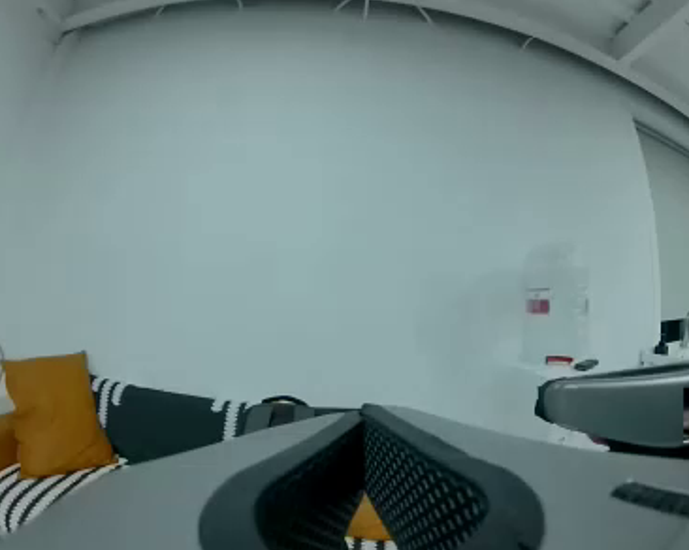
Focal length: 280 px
Camera-to-pixel <345, 2> range, in m? Leave out the unit. -> 1.25
Along the viewing direction, how far away is pixel <575, 411>, in m? Leave out the unit. -> 0.11
Tell me how far into the scene pixel <518, 78> sits, measured from the camera. I need it in m. Leave out the unit. -> 1.31
Distance of pixel <262, 315> from the lens, in m? Leave out the unit. -> 1.14
How far does the camera sit from pixel <435, 217>, in m? Leave out the unit. -> 1.21
Say the depth of pixel <622, 258>. I need it in m. Leave out the unit. -> 1.24
How far does pixel <356, 385> lie from the point of view of this shot, in m? Leave out the unit. -> 1.13
Roughly how far is pixel <575, 411> from pixel <356, 385> in the actual scene, in m? Leave out the unit. -> 1.09
